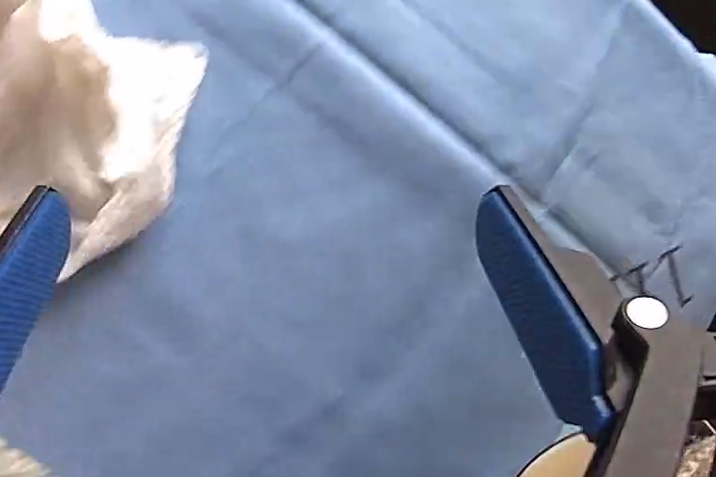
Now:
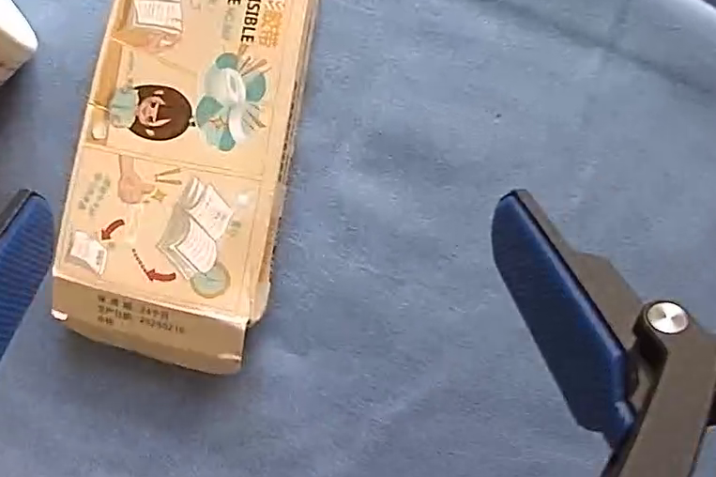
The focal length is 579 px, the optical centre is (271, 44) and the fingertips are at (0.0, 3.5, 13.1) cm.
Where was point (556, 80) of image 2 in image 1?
[231, 91]
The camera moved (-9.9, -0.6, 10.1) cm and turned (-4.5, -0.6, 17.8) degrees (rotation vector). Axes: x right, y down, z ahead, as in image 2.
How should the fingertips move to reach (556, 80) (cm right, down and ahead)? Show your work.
In image 1: (231, 91)
Lens distortion: too large to triangulate
Estimated depth ≈ 16.1 cm
Right of the camera ≈ 8.7 cm
Down from the camera ≈ 1.1 cm
Offset = (right, down, depth) - fingertips = (8.7, 1.1, 16.1) - (0.0, 3.5, 13.1) = (8.7, -2.4, 3.0) cm
Between the fingers? no
